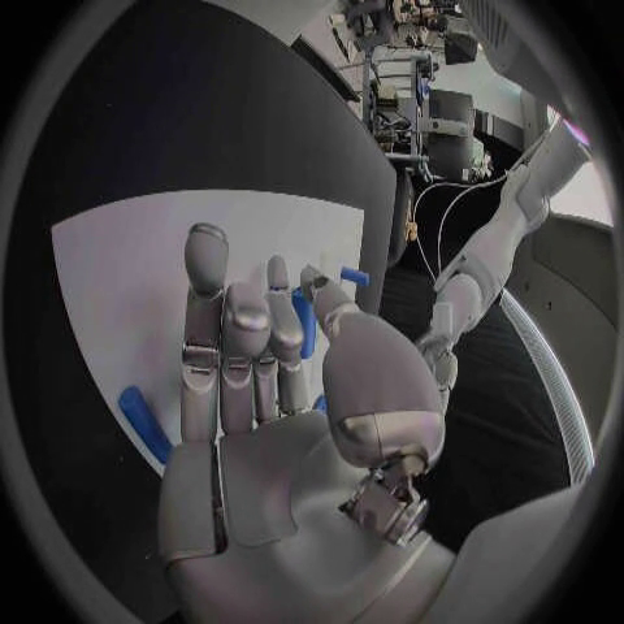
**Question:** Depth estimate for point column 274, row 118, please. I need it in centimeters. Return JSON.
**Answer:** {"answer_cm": 11.2}

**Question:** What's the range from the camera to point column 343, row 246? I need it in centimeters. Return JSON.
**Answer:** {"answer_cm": 26.5}

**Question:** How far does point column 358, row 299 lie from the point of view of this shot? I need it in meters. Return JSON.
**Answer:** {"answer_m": 0.411}

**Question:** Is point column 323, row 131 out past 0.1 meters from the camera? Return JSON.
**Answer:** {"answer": true}

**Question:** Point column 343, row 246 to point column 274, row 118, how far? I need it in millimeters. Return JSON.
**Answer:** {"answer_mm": 182}

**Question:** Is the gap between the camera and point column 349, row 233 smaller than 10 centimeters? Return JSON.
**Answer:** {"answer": false}

